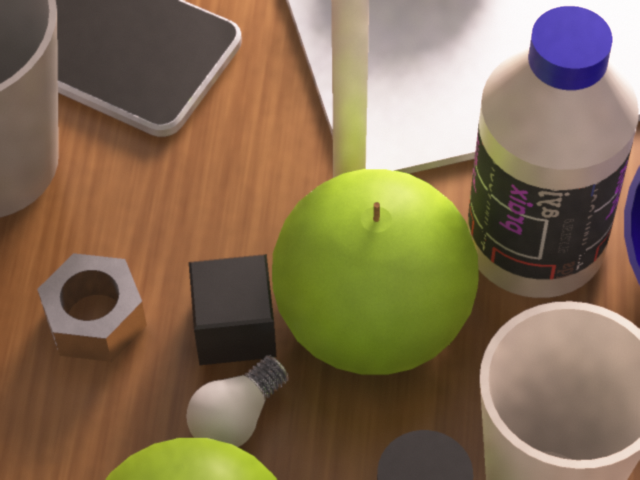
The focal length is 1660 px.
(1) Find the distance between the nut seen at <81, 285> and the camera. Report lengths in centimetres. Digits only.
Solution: 70.5
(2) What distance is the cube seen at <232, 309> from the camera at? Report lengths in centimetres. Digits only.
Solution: 67.2
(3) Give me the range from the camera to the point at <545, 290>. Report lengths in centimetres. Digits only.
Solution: 70.5
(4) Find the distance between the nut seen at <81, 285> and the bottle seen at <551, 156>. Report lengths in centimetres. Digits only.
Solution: 20.9
